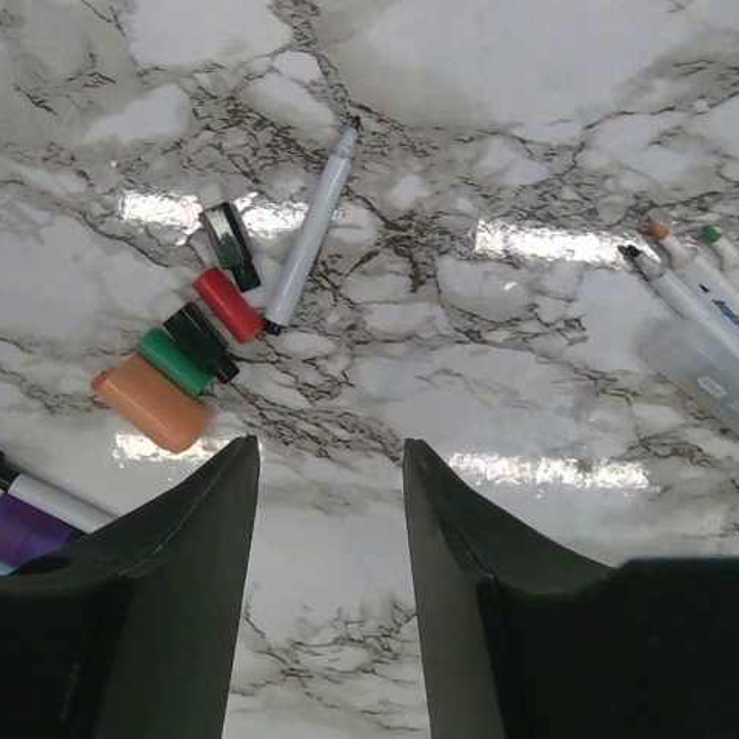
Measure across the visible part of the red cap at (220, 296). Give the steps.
Real size ≈ 3.1 cm
Opposite edges: (201, 274), (255, 336)
Apparent size = √((255 − 201)² + (336 − 274)²) = 82 px
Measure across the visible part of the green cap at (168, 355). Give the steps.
Real size ≈ 3.0 cm
Opposite edges: (145, 336), (205, 386)
Apparent size = √((205 − 145)² + (386 − 336)²) = 78 px
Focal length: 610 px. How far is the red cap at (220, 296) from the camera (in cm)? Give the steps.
Depth = focal length × real size ÷ apparent size = 610 × 3.1 ÷ 82 = 23.1 cm
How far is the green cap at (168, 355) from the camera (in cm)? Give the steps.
Depth = focal length × real size ÷ apparent size = 610 × 3.0 ÷ 78 = 23.5 cm
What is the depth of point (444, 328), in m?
0.246
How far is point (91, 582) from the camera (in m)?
0.063
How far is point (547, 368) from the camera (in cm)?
25.2
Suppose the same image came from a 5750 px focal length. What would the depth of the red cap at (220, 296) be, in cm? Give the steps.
Depth = focal length × real size ÷ apparent size = 5750 × 3.1 ÷ 82 = 217.4 cm
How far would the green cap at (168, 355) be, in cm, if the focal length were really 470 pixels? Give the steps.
Depth = focal length × real size ÷ apparent size = 470 × 3.0 ÷ 78 = 18.1 cm
